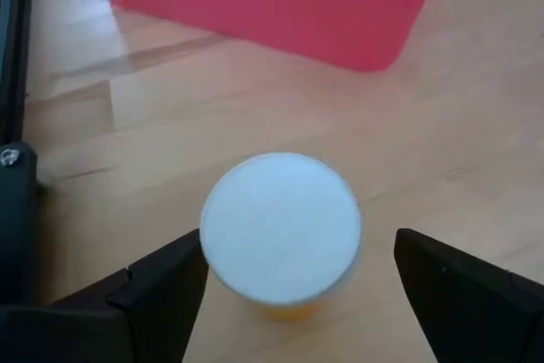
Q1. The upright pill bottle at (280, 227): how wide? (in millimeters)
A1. 43 mm

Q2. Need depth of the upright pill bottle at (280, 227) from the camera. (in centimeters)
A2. 8.6 cm

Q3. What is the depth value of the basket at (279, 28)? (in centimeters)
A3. 21.3 cm

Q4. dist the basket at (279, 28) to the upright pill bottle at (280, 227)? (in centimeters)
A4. 17.0 cm

